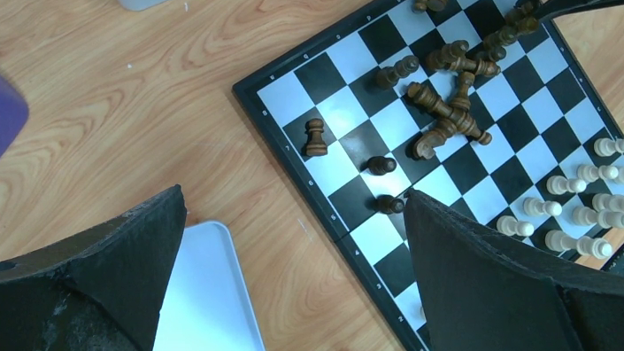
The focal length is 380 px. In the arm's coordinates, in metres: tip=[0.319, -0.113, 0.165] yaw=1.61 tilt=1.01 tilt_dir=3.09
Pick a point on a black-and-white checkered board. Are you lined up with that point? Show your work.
Black-and-white checkered board: at (537, 107)
Going straight down, the gripper lands at: (266, 195)
Gap right in the picture ~ 0.237 m
Gap up in the picture ~ 0.080 m
Picture right, in the arm's axes = (cos(yaw), sin(yaw)) = (cos(1.61), sin(1.61)) = (-0.039, 0.999)
Picture up, in the arm's axes = (-sin(yaw), cos(yaw)) = (-0.999, -0.039)
Move = gap right * picture right + gap up * picture up = 0.237 * (-0.039, 0.999) + 0.080 * (-0.999, -0.039) = (-0.089, 0.234) m
Target = tip + move = (0.319, -0.113) + (-0.089, 0.234) = (0.230, 0.121) m
Distance to move = sqrt((-0.089)**2 + 0.234**2) = 0.250 m
Lined up (within 0.02 m)? 0.250 >= 0.02, so no
